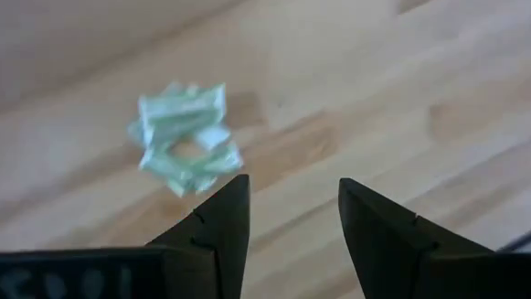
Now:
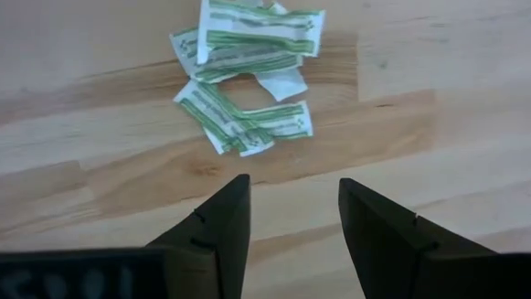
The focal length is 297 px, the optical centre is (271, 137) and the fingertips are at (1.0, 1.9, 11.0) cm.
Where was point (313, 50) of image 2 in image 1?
[222, 111]
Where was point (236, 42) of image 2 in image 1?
[170, 118]
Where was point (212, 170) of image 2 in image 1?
[179, 208]
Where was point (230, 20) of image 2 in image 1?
[163, 106]
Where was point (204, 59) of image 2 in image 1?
[150, 135]
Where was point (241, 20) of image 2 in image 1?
[170, 104]
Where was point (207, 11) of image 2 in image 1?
[145, 105]
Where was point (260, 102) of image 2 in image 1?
[199, 152]
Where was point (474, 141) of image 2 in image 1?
[368, 136]
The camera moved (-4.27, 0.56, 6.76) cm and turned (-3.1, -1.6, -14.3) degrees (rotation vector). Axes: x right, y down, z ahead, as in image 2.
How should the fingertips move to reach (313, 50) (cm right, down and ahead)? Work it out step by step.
Same point in image 1: (222, 111)
Lens distortion: small
Corrected for the turn = (222, 111) rotated by (3.1, 1.6, 14.3) degrees = (240, 85)
Disparity in x = 240 − 313 = -73 px
Pixels from centre = 240 − 271 = -31 px
Depth = (focal length × move right − pixels from centre × move ahead) ÷ disparity = (297 × (-4.27) − (-31) × 6.76) ÷ (-73) = (-1268.19 − (-209.56)) ÷ (-73) = -1058.63 ÷ (-73) = 14.5 cm
Right of the camera = (x − centre x) × depth ÷ focal length = (313 − 271) × 14.5 ÷ 297 = 2.1 cm
Down from the camera = (y − centre y) × depth ÷ focal length = (50 − 137) × 14.5 ÷ 297 = -4.2 cm
From the fingertips = (right, down, depth) − fingertips = (2.1, -4.2, 14.5) − (1.0, 1.9, 11.0) = (1.1, -6.1, 3.5) cm
Between the fingers? no
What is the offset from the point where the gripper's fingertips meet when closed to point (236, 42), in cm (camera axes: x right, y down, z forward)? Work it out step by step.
Same point in image 1: (170, 118)
Lens distortion: small
Corrected for the turn = (170, 118) rotated by (3.1, 1.6, 14.3) degrees = (188, 79)
Disparity in x = 188 − 236 = -48 px
Pixels from centre = 188 − 271 = -83 px
Depth = (focal length × move right − pixels from centre × move ahead) ÷ disparity = (297 × (-4.27) − (-83) × 6.76) ÷ (-48) = (-1268.19 − (-561.08)) ÷ (-48) = -707.11 ÷ (-48) = 14.7 cm
Right of the camera = (x − centre x) × depth ÷ focal length = (236 − 271) × 14.7 ÷ 297 = -1.7 cm
Down from the camera = (y − centre y) × depth ÷ focal length = (42 − 137) × 14.7 ÷ 297 = -4.7 cm
From the fingertips = (right, down, depth) − fingertips = (-1.7, -4.7, 14.7) − (1.0, 1.9, 11.0) = (-2.7, -6.6, 3.7) cm
Between the fingers? no
